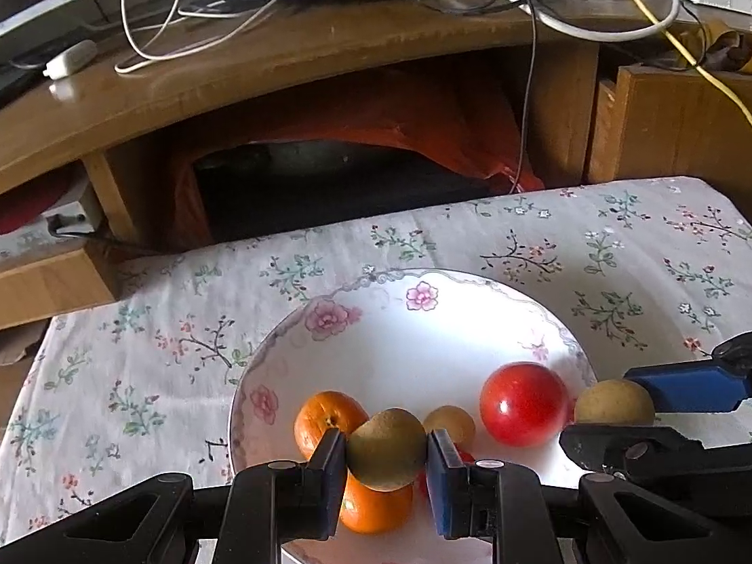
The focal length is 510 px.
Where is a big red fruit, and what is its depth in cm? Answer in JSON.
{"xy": [524, 403], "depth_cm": 21.4}
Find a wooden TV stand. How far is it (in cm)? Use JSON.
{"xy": [325, 45], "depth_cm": 29.3}
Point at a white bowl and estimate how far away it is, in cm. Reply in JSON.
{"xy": [426, 302], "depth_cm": 28.7}
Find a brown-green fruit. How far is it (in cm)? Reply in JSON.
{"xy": [386, 444], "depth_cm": 13.6}
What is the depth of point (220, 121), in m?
0.40
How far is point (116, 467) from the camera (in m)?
0.25
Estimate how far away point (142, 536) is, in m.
0.07
